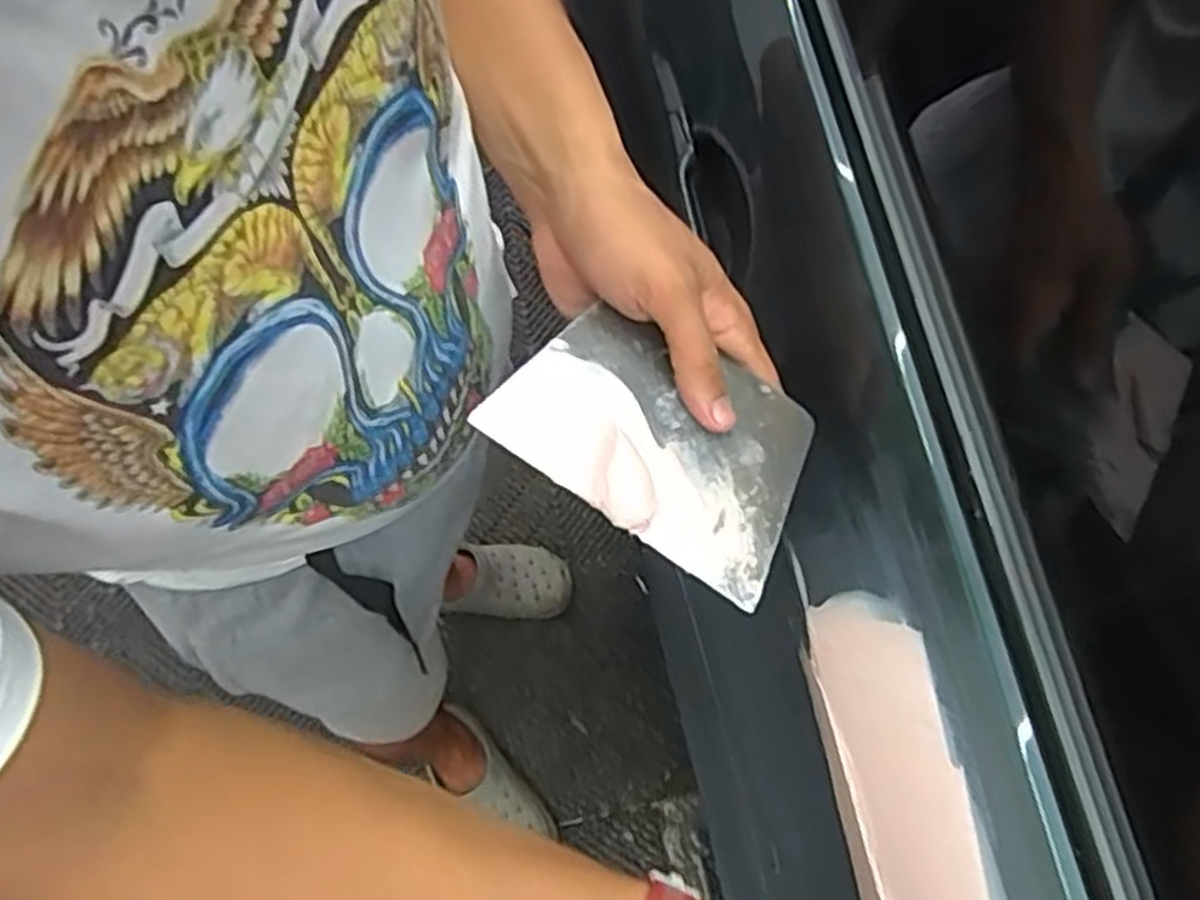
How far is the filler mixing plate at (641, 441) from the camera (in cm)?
39.6
